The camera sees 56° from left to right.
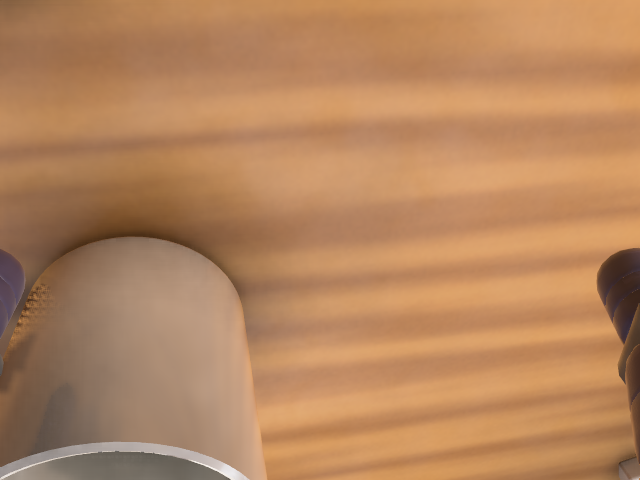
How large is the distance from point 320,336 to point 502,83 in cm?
13.3

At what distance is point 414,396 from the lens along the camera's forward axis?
0.309 m

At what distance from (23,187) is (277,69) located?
0.098 metres

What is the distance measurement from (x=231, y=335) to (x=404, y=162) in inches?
3.65

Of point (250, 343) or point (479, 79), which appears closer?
point (479, 79)

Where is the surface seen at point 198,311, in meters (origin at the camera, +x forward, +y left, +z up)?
(0.203, 0.041, -0.024)

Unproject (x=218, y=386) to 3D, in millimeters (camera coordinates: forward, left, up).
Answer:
(180, 30, -44)

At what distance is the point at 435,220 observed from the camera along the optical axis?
0.824 feet

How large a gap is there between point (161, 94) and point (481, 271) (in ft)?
0.513

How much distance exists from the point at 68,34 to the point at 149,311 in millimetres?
90

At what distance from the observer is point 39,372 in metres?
0.169

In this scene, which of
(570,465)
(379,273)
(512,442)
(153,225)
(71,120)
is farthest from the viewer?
(570,465)

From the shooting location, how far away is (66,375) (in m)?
0.165

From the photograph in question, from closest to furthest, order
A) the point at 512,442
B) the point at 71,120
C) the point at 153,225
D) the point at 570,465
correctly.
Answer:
the point at 71,120 → the point at 153,225 → the point at 512,442 → the point at 570,465

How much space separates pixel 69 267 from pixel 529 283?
0.198 metres

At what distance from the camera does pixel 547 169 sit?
0.247 metres

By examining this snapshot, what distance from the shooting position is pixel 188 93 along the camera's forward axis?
20.4 centimetres

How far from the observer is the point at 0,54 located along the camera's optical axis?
18.7cm

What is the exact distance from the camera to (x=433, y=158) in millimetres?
235

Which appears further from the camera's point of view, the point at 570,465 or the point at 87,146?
the point at 570,465

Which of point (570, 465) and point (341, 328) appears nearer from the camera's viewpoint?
point (341, 328)

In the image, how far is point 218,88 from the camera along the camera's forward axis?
0.673 ft

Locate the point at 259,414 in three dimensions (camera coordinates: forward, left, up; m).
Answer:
(0.296, 0.030, -0.086)
